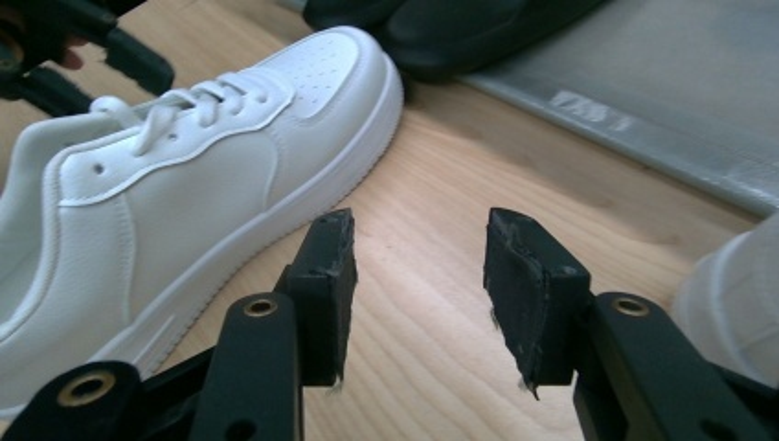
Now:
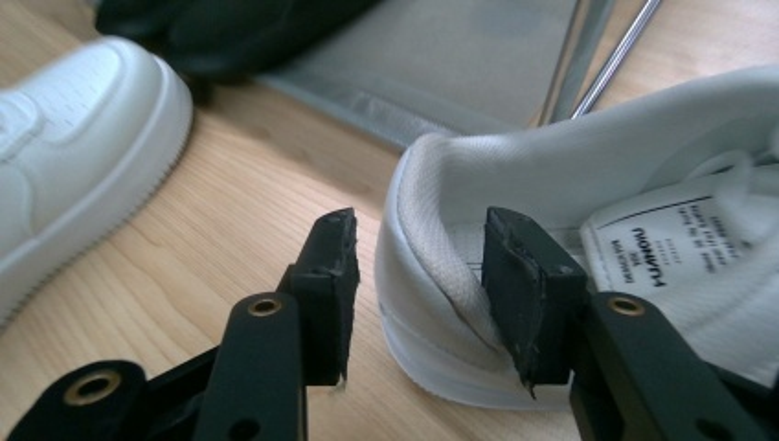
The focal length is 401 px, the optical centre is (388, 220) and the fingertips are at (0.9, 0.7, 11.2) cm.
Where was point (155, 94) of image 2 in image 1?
[381, 83]
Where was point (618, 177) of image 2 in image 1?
out of view
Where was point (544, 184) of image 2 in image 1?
out of view
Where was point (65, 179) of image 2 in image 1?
[304, 156]
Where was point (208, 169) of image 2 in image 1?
[417, 165]
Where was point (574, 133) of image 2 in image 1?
out of view
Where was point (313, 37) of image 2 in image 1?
[534, 40]
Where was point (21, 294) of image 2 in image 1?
[234, 268]
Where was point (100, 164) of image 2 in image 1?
[331, 145]
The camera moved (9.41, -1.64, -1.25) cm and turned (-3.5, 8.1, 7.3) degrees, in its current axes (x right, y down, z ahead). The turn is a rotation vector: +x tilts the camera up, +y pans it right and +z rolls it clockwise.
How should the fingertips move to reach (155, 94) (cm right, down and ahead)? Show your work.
Same point in image 1: (381, 83)
Lens distortion: small
Without the rotation = (381, 83) rotated by (3.5, -8.1, -7.3) degrees = (303, 58)
Disparity in x = 303 − 155 = 148 px
Pixels from centre = 303 − 388 = -85 px
Depth = (focal length × move right − pixels from centre × move ahead) / disparity = (401 × 9.41 − (-85) × (-1.25)) / 148 = (3773.41 − 106.25) / 148 = 3667.16 / 148 = 24.8 cm
Right of the camera ≈ -14.6 cm
Down from the camera ≈ -7.8 cm
Offset = (right, down, depth) − fingertips = (-14.6, -7.8, 24.8) − (0.9, 0.7, 11.2) = (-15.5, -8.5, 13.6) cm
Between the fingers? no
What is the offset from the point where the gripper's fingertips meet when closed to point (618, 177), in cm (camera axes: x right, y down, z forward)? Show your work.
Same point in image 1: out of view, so can't triangulate
Estimated depth ≈ 15.8 cm
Right of the camera = (x − centre x) × depth / focal length = (618 − 388) × 15.8 / 401 = 9.1 cm
Down from the camera = (y − centre y) × depth / focal length = (177 − 220) × 15.8 / 401 = -1.7 cm
Offset = (right, down, depth) − fingertips = (9.1, -1.7, 15.8) − (0.9, 0.7, 11.2) = (8.2, -2.4, 4.6) cm
Between the fingers? no
